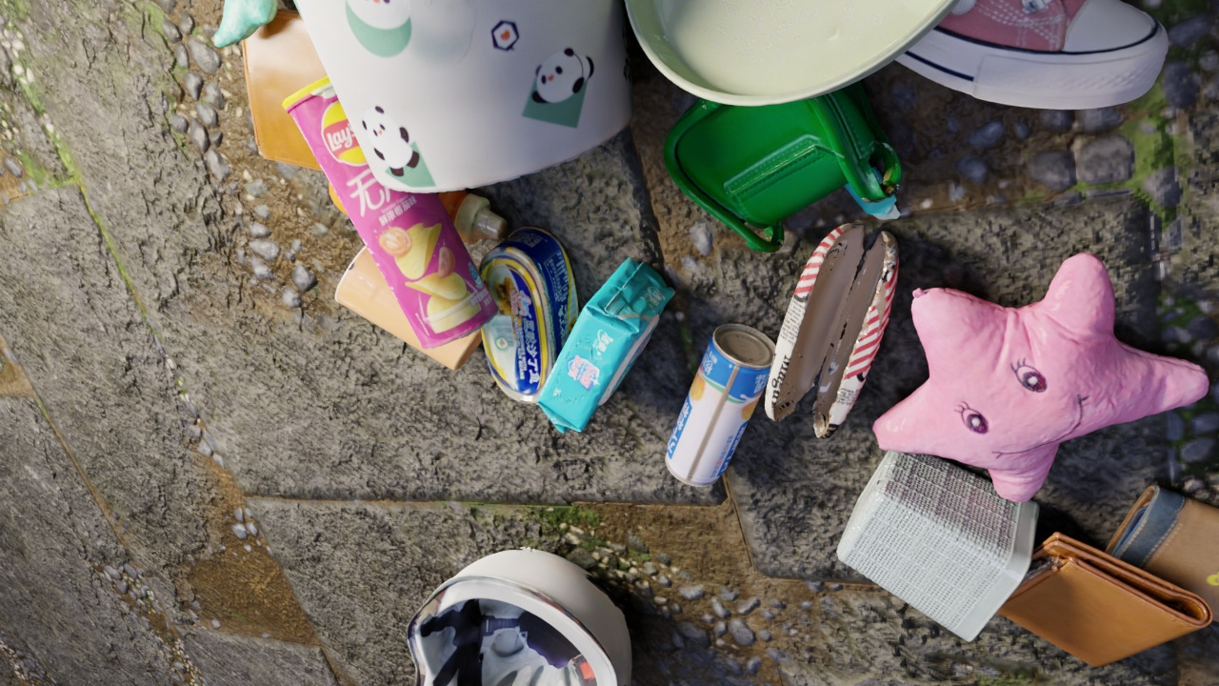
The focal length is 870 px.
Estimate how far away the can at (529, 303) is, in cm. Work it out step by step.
Edge pixels: (525, 226), (533, 402)
Physical span ≈ 15.0 cm
Span in the image = √((533 − 525)² + (402 − 226)²) = 176 px
Distance = focal length × physical span / span in the image = 870 × 15.0 / 176 = 74.1 cm
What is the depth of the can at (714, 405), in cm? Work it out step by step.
Edge pixels: (754, 327), (687, 484)
Physical span ≈ 13.7 cm
Span in the image = √((754 − 687)² + (484 − 327)²) = 171 px
Distance = focal length × physical span / span in the image = 870 × 13.7 / 171 = 69.7 cm
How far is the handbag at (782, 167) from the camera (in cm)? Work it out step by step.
Edge pixels: (665, 167), (901, 167)
Physical span ≈ 15.3 cm
Span in the image = 901 − 665 = 236 px
Distance = focal length × physical span / span in the image = 870 × 15.3 / 236 = 56.4 cm
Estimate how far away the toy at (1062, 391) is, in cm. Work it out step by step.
Edge pixels: (907, 396), (1203, 396)
Physical span ≈ 19.7 cm
Span in the image = 1203 − 907 = 296 px
Distance = focal length × physical span / span in the image = 870 × 19.7 / 296 = 57.9 cm
